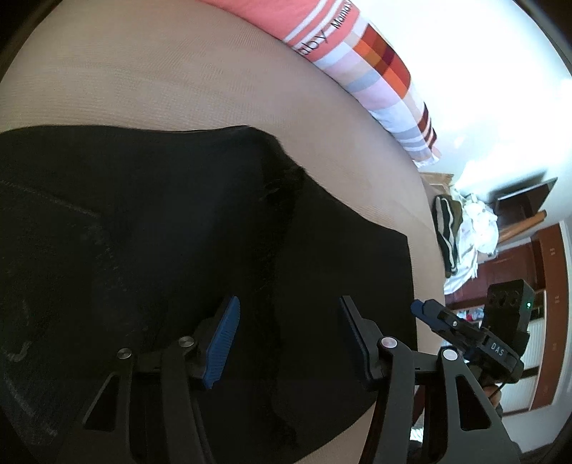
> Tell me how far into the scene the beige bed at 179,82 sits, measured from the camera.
About 13.1 centimeters from the camera.
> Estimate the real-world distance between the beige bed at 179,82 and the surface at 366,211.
About 25.8 centimeters.
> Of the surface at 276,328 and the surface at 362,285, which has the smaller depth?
I'd say the surface at 276,328.
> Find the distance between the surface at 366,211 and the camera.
Its depth is about 27.3 centimeters.
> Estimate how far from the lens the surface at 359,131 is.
Estimated at 34.4 centimeters.
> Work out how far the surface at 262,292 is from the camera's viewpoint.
The depth is 13.1 centimeters.
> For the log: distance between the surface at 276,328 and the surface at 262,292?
Straight line: 2.5 centimeters.
